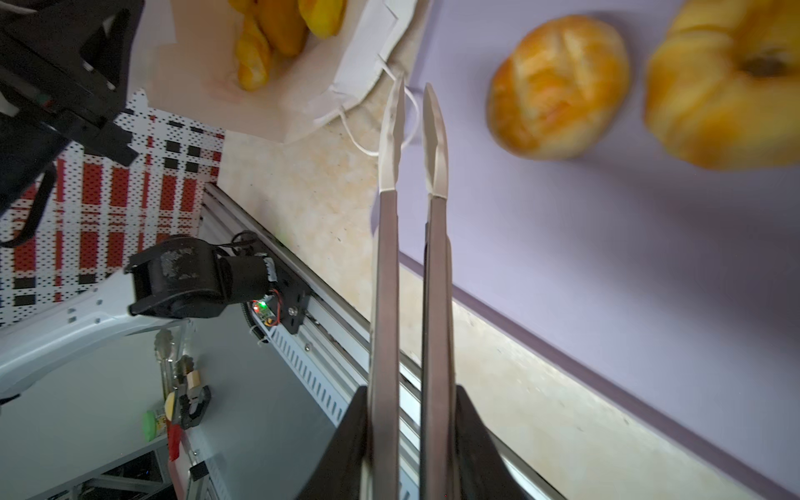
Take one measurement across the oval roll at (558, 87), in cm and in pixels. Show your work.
Physical size ~ 7.1 cm
Edge pixels: (512, 52), (607, 125)
Apparent size = sqrt((607 - 512)**2 + (125 - 52)**2) = 120 px
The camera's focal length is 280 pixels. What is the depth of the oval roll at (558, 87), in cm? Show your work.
Depth = focal length * physical size / apparent size = 280 * 7.1 / 120 = 16.6 cm
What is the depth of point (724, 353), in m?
0.15
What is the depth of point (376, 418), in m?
0.07
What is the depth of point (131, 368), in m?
0.65
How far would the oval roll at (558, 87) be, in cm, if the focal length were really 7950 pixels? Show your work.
Depth = focal length * physical size / apparent size = 7950 * 7.1 / 120 = 470.4 cm
